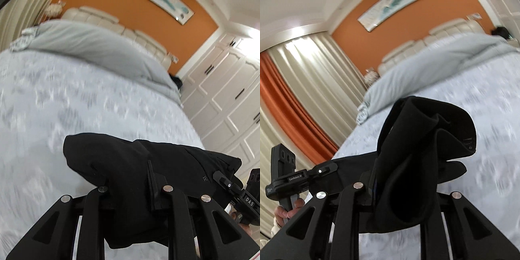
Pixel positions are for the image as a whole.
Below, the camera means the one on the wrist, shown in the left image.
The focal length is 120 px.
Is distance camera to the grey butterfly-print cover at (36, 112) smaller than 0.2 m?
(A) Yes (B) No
B

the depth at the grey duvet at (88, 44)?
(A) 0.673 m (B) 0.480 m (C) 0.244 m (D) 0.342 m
A

